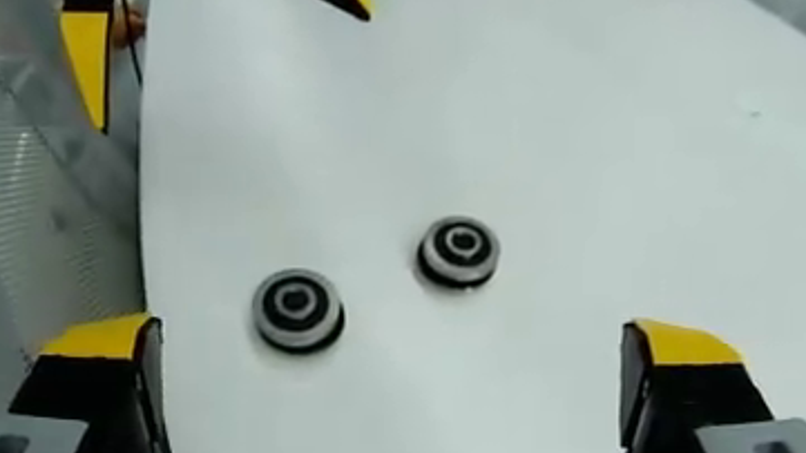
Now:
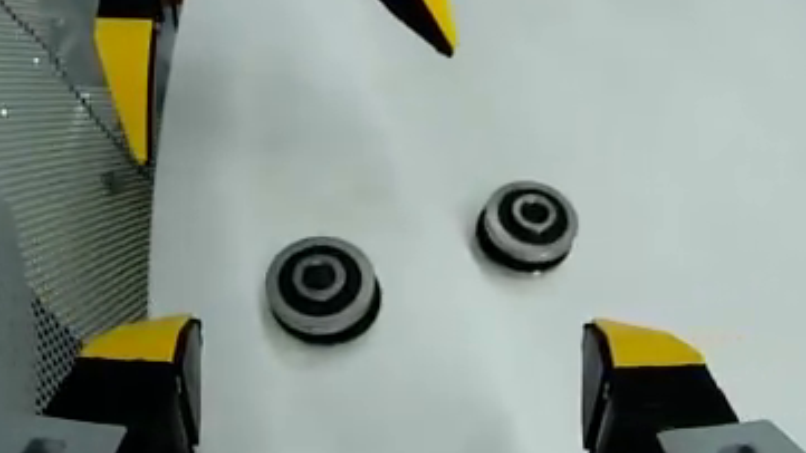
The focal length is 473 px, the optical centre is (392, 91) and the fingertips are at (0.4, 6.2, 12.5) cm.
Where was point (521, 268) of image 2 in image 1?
[455, 286]
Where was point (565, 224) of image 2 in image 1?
[489, 249]
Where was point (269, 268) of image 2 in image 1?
[254, 294]
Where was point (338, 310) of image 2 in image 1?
[311, 326]
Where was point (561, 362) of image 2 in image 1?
[497, 369]
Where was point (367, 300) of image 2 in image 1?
[334, 318]
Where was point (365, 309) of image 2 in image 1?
[332, 325]
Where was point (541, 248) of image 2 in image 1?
[471, 269]
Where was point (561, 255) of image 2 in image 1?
[487, 274]
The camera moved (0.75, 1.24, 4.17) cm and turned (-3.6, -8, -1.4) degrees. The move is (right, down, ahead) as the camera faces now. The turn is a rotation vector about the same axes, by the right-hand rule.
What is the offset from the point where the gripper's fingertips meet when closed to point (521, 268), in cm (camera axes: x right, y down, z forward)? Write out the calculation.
In image 1: (455, 286)
Lens distortion: too large to triangulate
Estimated depth ≈ 18.2 cm
Right of the camera ≈ 5.4 cm
Down from the camera ≈ 7.4 cm
Offset = (right, down, depth) - fingertips = (5.4, 7.4, 18.2) - (0.4, 6.2, 12.5) = (5.0, 1.2, 5.7) cm
Would closing now pinch that exact spot? no
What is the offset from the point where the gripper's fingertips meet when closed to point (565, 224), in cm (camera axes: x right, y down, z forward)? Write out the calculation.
In image 1: (489, 249)
Lens distortion: too large to triangulate
Estimated depth ≈ 18.8 cm
Right of the camera ≈ 7.5 cm
Down from the camera ≈ 5.7 cm
Offset = (right, down, depth) - fingertips = (7.5, 5.7, 18.8) - (0.4, 6.2, 12.5) = (7.1, -0.5, 6.3) cm
Would closing now pinch that exact spot? no
